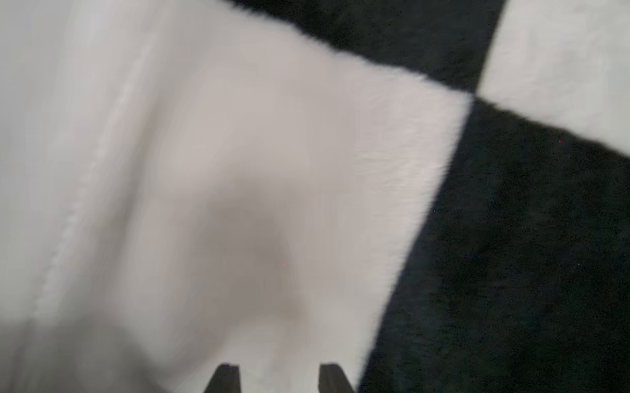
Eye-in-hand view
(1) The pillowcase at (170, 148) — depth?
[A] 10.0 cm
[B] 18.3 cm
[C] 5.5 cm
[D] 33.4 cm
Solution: [A]
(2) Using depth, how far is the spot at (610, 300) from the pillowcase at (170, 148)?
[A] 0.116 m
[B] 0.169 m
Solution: [B]
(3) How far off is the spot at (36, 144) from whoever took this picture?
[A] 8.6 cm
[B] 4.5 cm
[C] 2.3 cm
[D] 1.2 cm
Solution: [A]
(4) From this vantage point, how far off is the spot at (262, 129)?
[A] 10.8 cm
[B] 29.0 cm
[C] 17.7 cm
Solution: [A]
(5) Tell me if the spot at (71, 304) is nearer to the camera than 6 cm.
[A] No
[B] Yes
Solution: [A]
